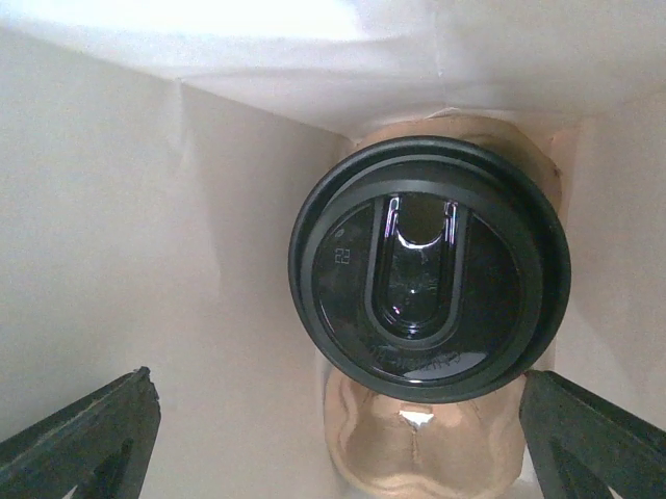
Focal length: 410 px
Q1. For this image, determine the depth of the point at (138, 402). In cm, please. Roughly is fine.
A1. 9 centimetres.

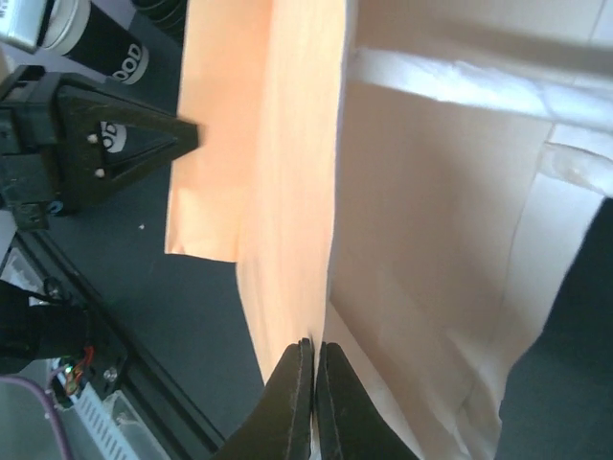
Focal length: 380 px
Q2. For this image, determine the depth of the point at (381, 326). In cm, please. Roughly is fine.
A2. 28 centimetres.

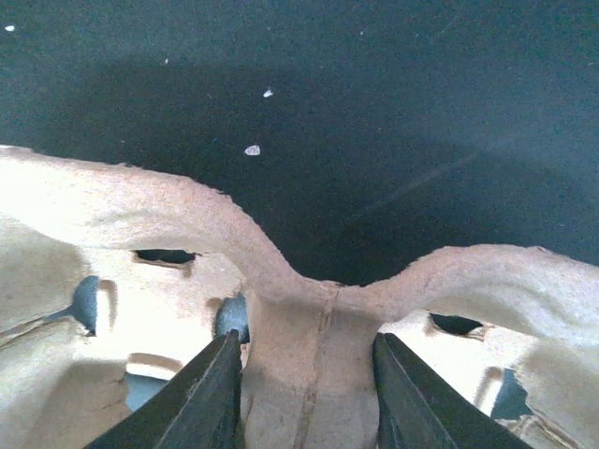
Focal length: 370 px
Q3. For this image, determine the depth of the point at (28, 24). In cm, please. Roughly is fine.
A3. 11 centimetres.

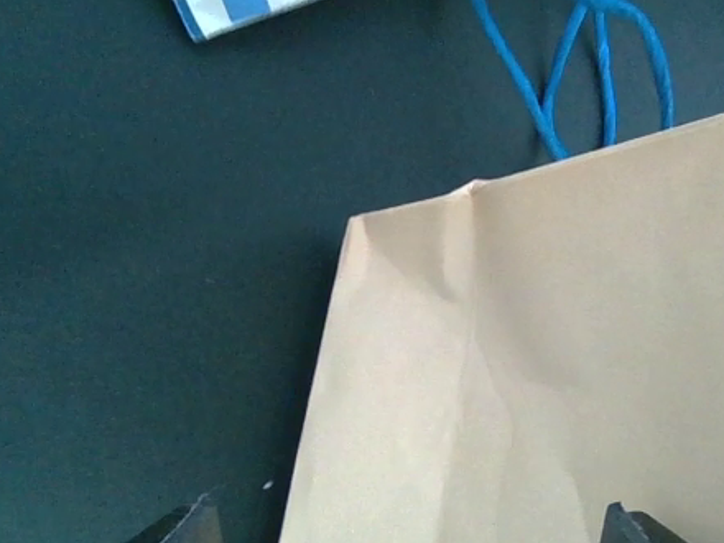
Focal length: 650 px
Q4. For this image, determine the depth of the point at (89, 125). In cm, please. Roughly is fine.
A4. 17 centimetres.

